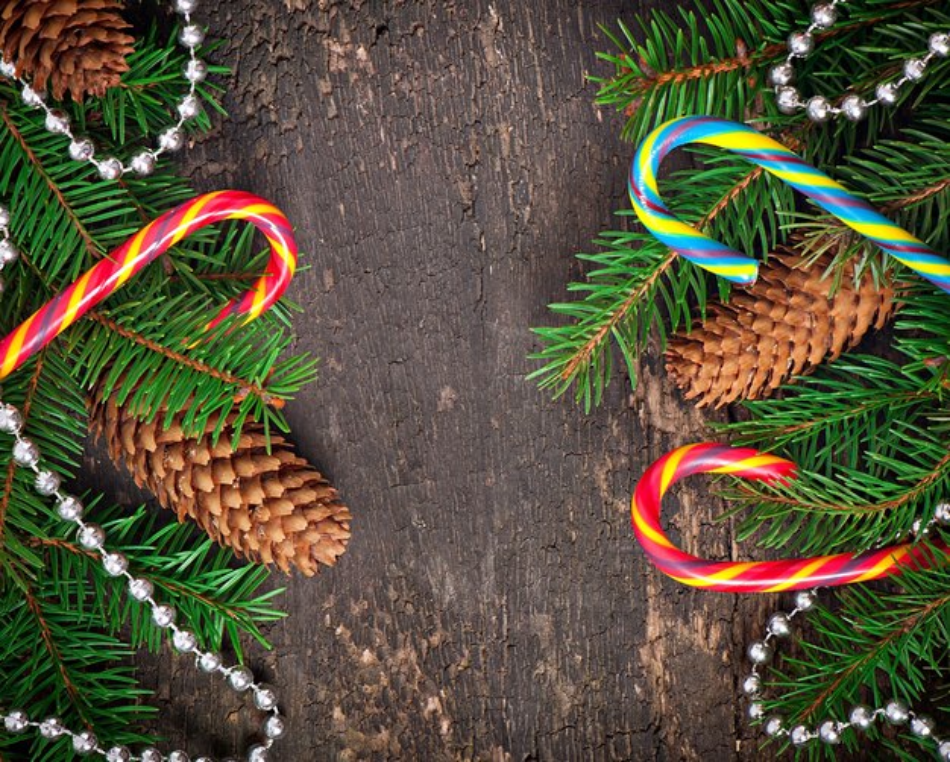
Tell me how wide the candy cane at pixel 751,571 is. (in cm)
5.4 centimeters
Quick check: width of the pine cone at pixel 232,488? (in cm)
4.7 centimeters
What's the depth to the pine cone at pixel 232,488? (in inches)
23.3 inches
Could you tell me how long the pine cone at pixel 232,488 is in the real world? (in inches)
4.5 inches
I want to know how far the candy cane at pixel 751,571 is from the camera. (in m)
0.592 meters
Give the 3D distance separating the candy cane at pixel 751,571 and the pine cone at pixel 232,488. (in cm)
20.6 centimeters
